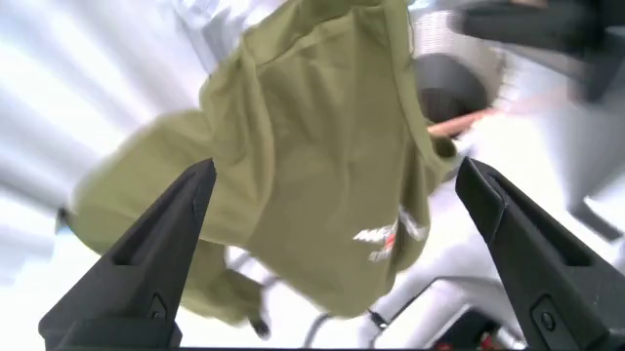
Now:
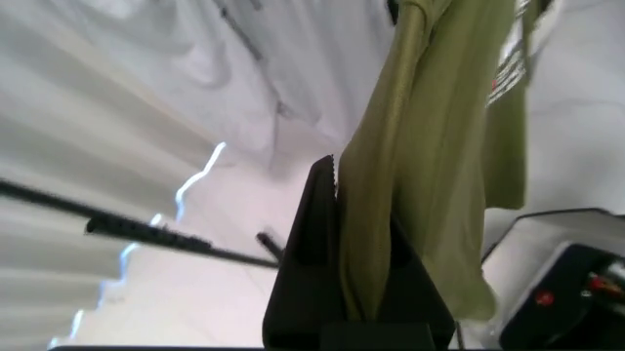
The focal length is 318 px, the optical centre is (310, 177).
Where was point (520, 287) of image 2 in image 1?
[428, 337]
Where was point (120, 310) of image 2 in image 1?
[40, 306]
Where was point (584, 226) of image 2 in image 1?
[483, 294]
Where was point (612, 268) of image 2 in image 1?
[500, 331]
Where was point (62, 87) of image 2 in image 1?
[46, 75]
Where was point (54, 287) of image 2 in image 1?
out of view
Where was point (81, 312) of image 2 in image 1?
out of view
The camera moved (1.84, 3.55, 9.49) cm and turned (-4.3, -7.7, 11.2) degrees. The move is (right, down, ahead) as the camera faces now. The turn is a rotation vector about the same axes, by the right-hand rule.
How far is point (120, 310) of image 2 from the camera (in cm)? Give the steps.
In image 1: (40, 306)
Lens distortion: small
Without the rotation = (40, 306) rotated by (4.3, 7.7, -11.2) degrees = (136, 309)
Shift in x = 136 - 120 = 16 px
Pixels from centre = 136 - 310 = -174 px
Depth = (focal length * move right - pixels from centre * move ahead) / shift = (318 * 1.84 - (-174) * 9.49) / 16 = (585.12 - (-1651.26)) / 16 = 2236.38 / 16 = 139.8 cm
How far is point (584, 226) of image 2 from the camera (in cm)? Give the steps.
In image 1: (483, 294)
Lens distortion: small
Without the rotation = (483, 294) rotated by (4.3, 7.7, -11.2) degrees = (558, 235)
Shift in x = 558 - 584 = -26 px
Pixels from centre = 558 - 310 = 248 px
Depth = (focal length * move right - pixels from centre * move ahead) / shift = (318 * 1.84 - 248 * 9.49) / (-26) = (585.12 - 2353.52) / (-26) = -1768.4 / (-26) = 68.0 cm
